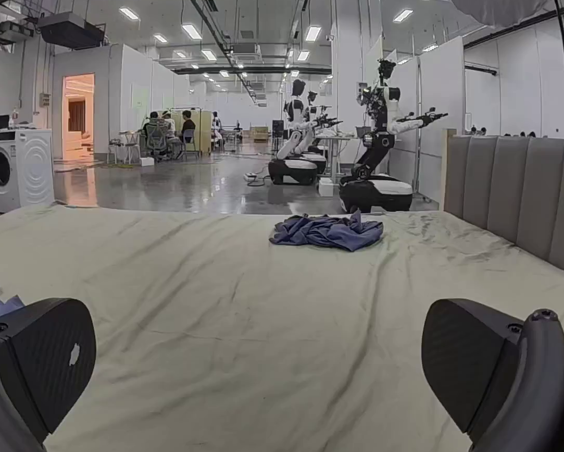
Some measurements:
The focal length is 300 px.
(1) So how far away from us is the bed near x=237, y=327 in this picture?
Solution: 51.5 cm, roughly.
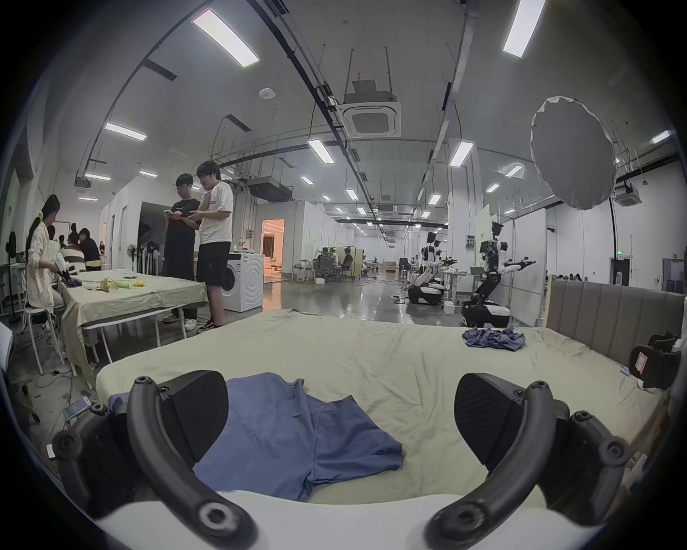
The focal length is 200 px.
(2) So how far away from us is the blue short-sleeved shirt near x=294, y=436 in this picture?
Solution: 30.6 cm, roughly.
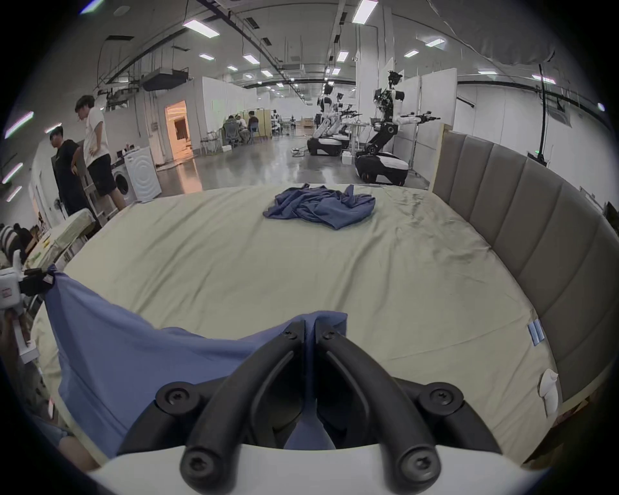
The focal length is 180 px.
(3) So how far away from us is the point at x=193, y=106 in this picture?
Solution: 451.9 cm, roughly.
